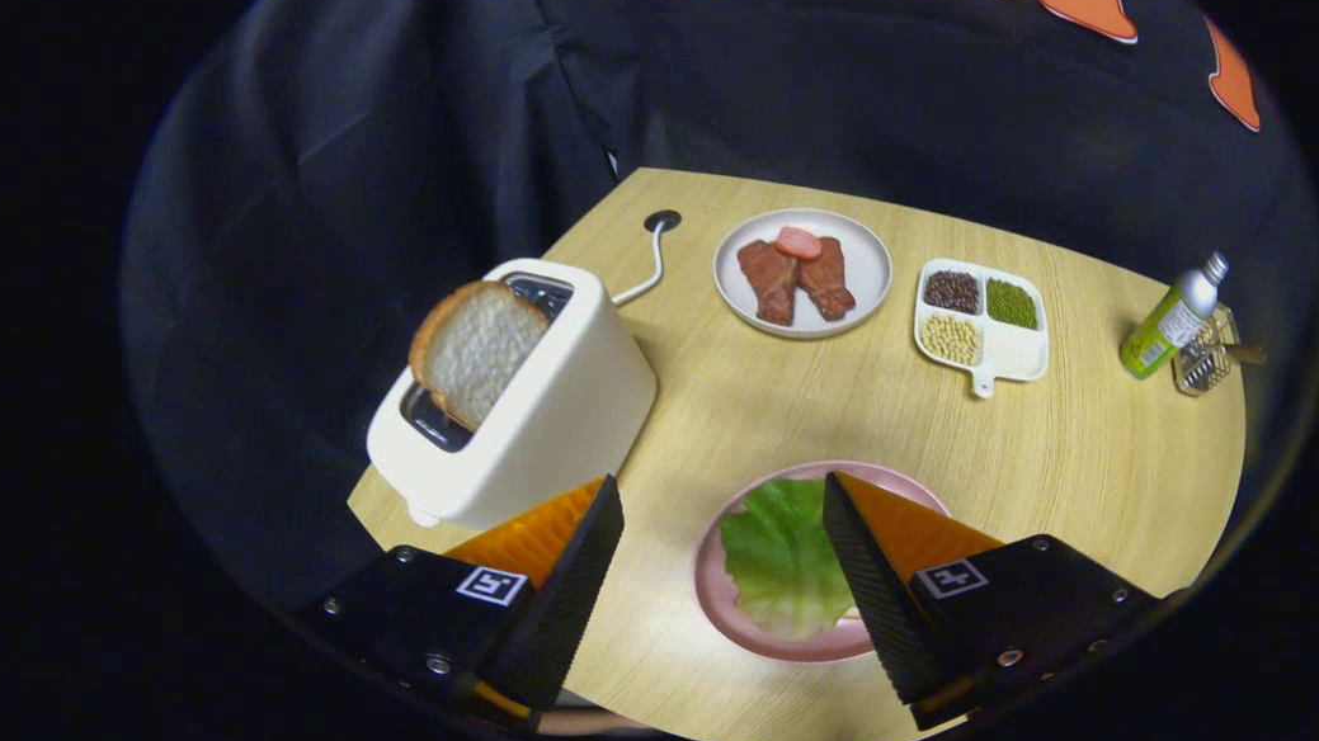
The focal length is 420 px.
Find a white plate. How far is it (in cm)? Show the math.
Location: (866, 254)
Edges: (714, 273), (891, 273)
Size in the image = 891 - 714 = 177 px
Actual size: about 20.8 cm
Distance = focal length * actual size / size in the image = 420 * 20.8 / 177 = 49.4 cm
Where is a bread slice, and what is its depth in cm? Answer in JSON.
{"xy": [483, 330], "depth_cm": 22.2}
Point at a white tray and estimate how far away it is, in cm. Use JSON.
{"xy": [1012, 358], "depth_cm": 35.0}
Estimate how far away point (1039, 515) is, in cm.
24.6
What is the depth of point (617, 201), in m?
0.66
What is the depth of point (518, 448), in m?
0.21
